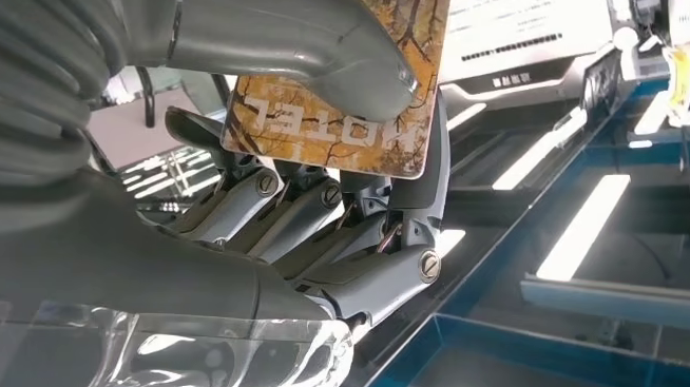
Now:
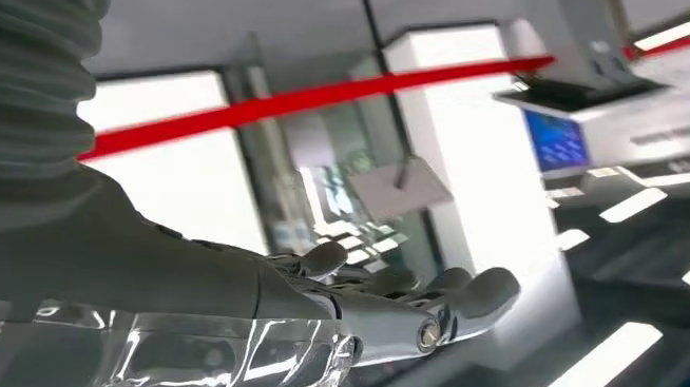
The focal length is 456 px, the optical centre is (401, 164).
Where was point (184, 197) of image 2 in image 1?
out of view
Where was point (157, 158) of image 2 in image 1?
out of view
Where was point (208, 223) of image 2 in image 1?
out of view
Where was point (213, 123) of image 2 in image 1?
out of view
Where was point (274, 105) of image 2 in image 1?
out of view
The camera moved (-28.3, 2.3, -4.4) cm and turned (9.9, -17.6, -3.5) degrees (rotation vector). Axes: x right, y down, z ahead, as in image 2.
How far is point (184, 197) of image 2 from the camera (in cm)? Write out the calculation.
Match in image 1: out of view, so can't triangulate
Estimated depth ~ 283.5 cm
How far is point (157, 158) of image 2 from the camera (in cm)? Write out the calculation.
Match in image 1: out of view, so can't triangulate
Estimated depth ~ 279.4 cm
